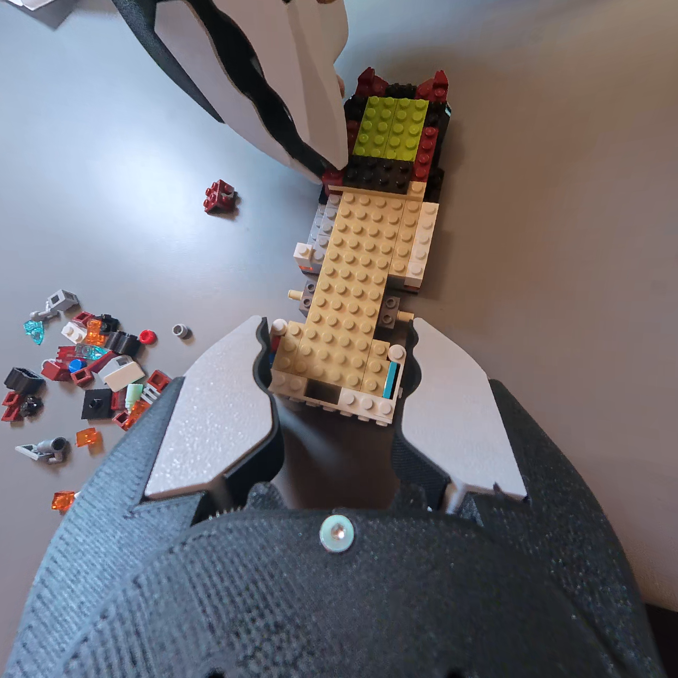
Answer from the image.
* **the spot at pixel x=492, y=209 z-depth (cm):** 15.4
